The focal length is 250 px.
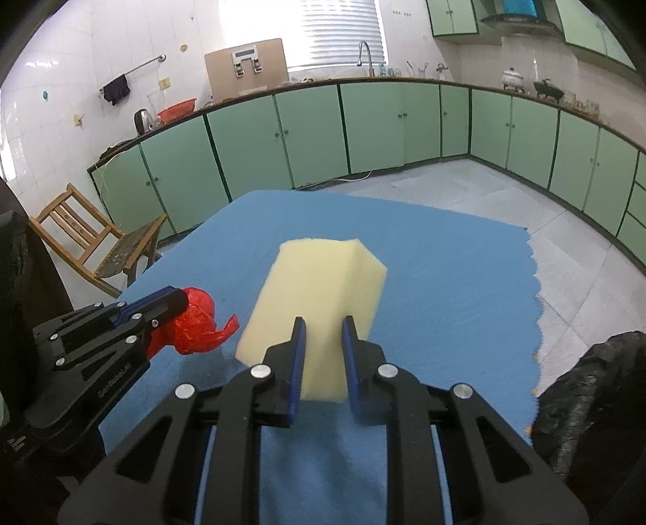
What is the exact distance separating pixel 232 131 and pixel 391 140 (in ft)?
3.593

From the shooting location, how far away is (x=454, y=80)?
1.848 meters

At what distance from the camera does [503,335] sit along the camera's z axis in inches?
6.96

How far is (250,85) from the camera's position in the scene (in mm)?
1253

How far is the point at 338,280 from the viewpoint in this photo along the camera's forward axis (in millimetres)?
127

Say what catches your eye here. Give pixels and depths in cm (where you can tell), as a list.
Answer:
- pale yellow foam block [323,299]: 12.4 cm
- black trash bag [598,404]

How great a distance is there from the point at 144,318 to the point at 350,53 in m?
2.284

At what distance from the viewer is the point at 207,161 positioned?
1.276 meters

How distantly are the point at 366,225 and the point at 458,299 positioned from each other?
170 mm

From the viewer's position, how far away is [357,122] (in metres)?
1.458

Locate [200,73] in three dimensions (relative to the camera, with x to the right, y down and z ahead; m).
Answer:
(-0.922, -1.418, 1.250)

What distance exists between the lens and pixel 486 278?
23.2cm

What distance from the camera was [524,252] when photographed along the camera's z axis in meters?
0.244

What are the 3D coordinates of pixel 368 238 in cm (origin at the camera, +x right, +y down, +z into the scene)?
(5.8, -3.5, 32.1)

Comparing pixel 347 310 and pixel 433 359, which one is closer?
pixel 347 310

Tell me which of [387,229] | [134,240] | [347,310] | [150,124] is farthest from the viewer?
[150,124]

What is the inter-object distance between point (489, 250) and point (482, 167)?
2.092m

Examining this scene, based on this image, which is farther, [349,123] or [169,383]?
[349,123]
